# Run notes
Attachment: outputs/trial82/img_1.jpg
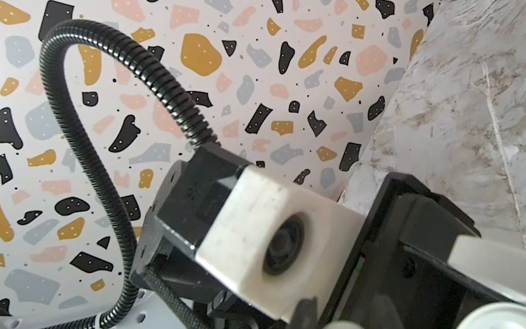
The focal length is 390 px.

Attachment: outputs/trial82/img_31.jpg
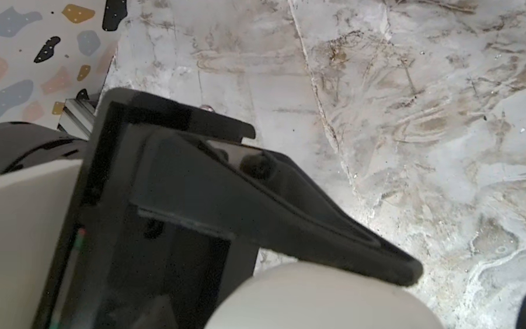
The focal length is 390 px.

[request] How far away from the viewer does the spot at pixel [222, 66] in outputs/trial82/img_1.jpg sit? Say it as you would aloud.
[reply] sixty-four centimetres
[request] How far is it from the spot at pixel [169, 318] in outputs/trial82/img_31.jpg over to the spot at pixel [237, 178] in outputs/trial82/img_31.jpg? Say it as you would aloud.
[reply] three centimetres
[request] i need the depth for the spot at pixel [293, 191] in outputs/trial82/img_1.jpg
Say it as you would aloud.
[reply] thirteen centimetres
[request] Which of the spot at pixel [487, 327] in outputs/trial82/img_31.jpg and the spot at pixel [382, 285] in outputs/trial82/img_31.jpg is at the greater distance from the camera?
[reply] the spot at pixel [487, 327] in outputs/trial82/img_31.jpg
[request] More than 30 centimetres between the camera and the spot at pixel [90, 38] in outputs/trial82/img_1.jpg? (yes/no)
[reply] no
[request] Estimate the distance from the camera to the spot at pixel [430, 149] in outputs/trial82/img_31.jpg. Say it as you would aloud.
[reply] thirty-three centimetres
